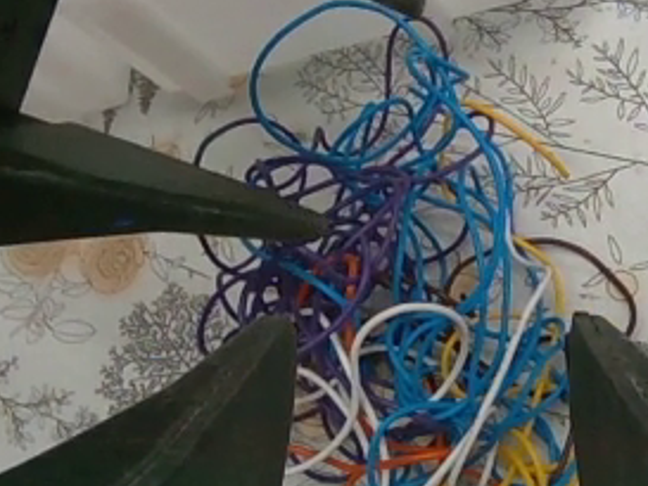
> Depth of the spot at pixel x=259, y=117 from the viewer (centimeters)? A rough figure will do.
34 centimeters
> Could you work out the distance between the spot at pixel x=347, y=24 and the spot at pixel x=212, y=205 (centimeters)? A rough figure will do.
15 centimeters
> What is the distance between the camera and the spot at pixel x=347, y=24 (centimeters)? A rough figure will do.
32 centimeters
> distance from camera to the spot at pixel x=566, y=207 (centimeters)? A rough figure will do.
28 centimeters
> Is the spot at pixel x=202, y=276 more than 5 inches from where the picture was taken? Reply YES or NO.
YES
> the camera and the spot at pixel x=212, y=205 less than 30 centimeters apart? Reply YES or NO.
YES
